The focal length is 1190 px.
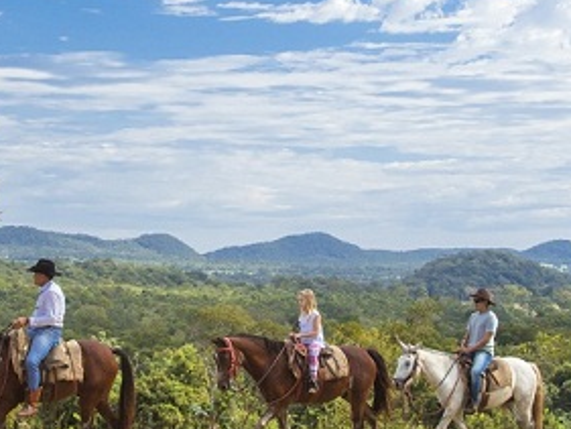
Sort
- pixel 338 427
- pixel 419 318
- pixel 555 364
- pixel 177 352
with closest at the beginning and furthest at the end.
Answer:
pixel 338 427, pixel 177 352, pixel 555 364, pixel 419 318

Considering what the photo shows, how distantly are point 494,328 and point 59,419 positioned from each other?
11521 mm

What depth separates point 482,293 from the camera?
17314mm

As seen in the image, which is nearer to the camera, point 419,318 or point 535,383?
point 535,383

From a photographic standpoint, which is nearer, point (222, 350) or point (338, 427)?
point (222, 350)

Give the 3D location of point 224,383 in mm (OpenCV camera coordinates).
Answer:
(-825, 2265, 16087)

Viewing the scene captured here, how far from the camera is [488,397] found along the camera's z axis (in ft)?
59.5

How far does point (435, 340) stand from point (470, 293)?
38676mm

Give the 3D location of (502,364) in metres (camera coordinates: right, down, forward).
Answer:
(3.29, 2.28, 18.47)

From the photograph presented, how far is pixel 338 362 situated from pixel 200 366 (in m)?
13.0

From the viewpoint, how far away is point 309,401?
1697 cm

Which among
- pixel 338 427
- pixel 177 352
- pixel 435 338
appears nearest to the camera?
pixel 338 427

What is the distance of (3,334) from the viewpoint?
1563 centimetres

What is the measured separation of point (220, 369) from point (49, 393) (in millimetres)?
2310

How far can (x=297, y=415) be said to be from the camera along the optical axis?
30273mm

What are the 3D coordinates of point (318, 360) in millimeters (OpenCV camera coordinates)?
(448, 2048, 16858)

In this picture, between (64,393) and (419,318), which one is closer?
(64,393)

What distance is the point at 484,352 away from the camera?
707 inches

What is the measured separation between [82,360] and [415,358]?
5022mm

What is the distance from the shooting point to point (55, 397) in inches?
619

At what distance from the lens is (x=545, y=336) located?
30.6 metres

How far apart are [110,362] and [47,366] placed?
1.16m

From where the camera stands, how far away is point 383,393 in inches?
704
